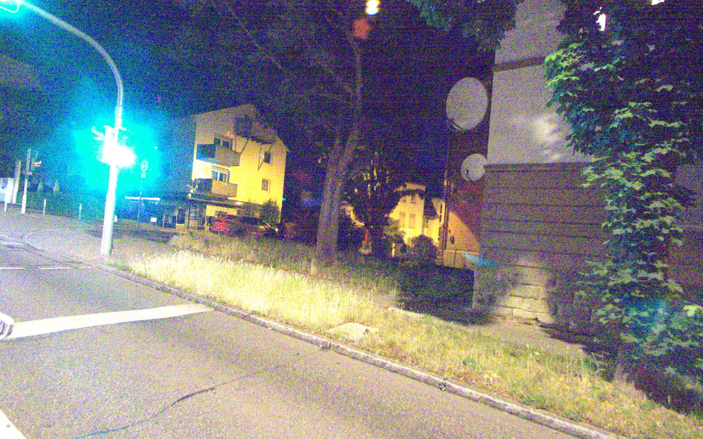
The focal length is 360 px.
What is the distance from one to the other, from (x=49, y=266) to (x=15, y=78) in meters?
18.9

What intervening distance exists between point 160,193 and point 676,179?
3348cm

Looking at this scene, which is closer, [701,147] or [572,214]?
[701,147]

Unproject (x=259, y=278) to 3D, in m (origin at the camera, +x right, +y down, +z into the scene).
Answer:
(-1.97, 0.99, 7.57)

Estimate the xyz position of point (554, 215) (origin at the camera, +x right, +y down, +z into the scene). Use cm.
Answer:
(372, -25, 667)

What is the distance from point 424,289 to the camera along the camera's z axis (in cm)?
969

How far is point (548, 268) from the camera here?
670 centimetres

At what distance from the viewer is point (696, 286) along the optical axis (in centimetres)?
563

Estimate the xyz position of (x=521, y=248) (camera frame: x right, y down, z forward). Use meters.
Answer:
(3.24, 0.36, 6.93)

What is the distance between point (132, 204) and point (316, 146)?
70.8ft

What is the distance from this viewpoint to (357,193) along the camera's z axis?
2445 cm

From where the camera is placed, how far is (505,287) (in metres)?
6.98

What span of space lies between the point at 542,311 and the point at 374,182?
51.7 ft

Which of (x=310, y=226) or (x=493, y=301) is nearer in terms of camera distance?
(x=493, y=301)

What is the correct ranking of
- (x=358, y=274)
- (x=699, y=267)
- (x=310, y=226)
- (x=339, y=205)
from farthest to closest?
1. (x=310, y=226)
2. (x=339, y=205)
3. (x=358, y=274)
4. (x=699, y=267)

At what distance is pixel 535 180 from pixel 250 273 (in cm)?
609

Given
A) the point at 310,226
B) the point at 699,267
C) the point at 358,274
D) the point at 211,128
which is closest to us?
the point at 699,267

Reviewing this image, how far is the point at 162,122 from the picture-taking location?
3173 centimetres

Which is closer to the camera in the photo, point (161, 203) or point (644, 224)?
point (644, 224)

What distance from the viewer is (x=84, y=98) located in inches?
947

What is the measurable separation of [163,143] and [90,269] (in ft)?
90.2

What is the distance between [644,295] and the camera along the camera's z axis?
3.80m

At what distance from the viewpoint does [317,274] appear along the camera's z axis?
997 cm
